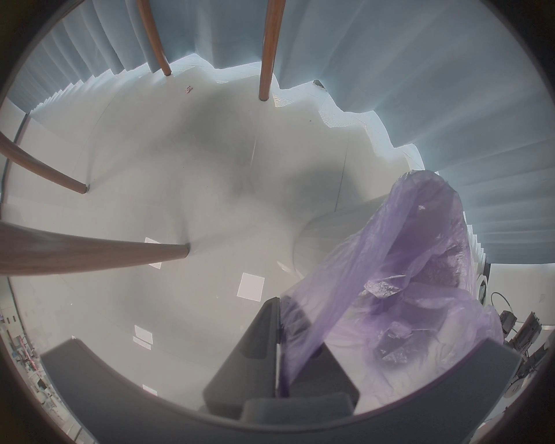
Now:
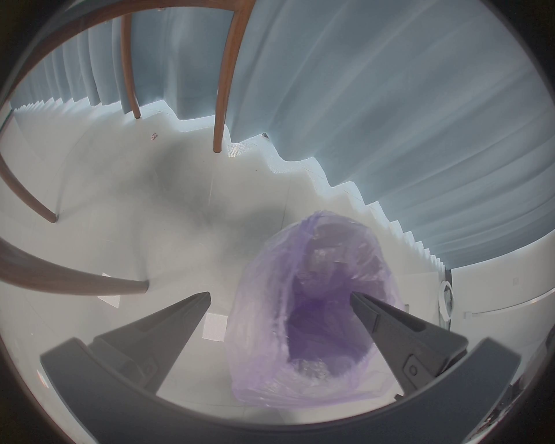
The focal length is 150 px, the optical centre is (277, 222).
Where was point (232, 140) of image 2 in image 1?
[281, 86]
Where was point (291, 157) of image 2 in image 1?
[350, 108]
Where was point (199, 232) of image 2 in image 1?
[246, 189]
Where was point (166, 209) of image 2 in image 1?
[208, 164]
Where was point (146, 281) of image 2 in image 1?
[187, 244]
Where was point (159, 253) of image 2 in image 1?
[202, 213]
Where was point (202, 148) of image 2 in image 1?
[245, 96]
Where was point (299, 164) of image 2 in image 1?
[356, 117]
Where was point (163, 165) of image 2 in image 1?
[202, 118]
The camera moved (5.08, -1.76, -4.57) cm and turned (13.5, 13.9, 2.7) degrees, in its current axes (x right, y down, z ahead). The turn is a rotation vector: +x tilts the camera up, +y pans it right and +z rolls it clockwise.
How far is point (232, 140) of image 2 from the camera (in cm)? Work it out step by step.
In image 1: (281, 86)
Lens distortion: too large to triangulate
Depth by eye: about 41.7 cm
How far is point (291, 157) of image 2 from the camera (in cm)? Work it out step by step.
In image 1: (350, 108)
Lens distortion: too large to triangulate
Depth by eye: about 46.6 cm
